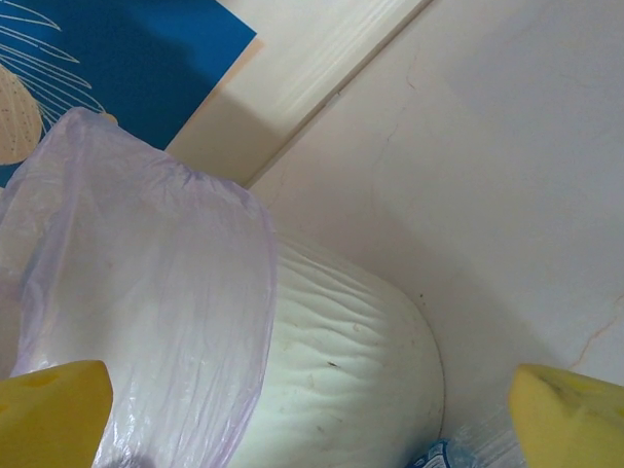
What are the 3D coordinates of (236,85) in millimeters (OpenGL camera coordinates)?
(-102, 201, -547)

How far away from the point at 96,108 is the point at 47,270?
48.3 cm

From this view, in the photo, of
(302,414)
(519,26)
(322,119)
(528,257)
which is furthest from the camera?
(322,119)

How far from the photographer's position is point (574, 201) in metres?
0.30

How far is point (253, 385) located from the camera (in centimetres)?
17.2

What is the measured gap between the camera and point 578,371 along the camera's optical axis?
0.27m

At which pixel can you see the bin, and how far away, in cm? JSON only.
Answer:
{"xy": [337, 371], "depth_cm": 22.8}

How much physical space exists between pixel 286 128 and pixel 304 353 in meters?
0.47

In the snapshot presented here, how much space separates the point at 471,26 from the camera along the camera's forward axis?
43.1 centimetres

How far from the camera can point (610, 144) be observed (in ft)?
0.99

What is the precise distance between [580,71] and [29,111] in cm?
61.2

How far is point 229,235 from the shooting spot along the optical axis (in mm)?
187

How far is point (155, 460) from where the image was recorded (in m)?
0.14

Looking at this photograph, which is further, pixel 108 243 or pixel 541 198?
pixel 541 198

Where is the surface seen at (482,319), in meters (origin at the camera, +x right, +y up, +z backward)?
(0.137, -0.069, -0.325)

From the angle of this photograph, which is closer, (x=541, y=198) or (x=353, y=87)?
(x=541, y=198)

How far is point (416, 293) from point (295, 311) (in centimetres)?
19.2

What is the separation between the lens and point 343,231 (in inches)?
18.26
